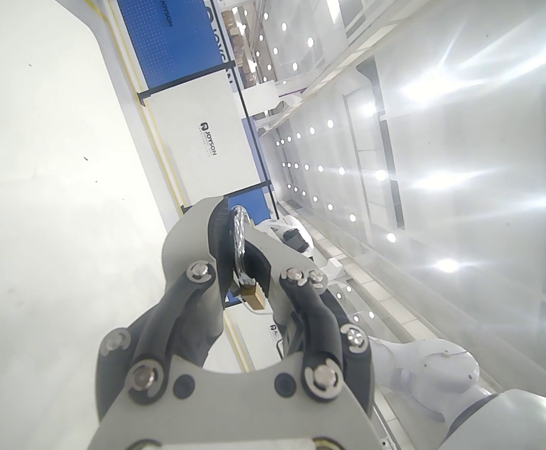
distance from camera to the spot at <439, 120> (feet) ... 11.3
straight-line distance the spot at <440, 0> to the spot at <23, 233> (feet) ... 14.2
depth order the spot at <23, 233> vs the spot at <212, 106> - farther ... spot at <212, 106>
farther item, the spot at <230, 318> vs the spot at <165, 39> ... spot at <230, 318>
